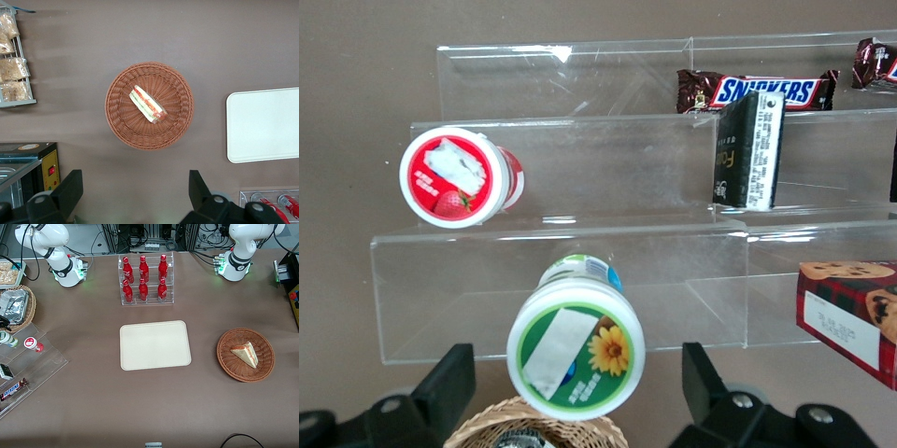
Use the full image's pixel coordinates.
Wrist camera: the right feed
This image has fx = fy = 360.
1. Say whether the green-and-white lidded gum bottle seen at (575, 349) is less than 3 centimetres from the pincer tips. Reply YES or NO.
YES
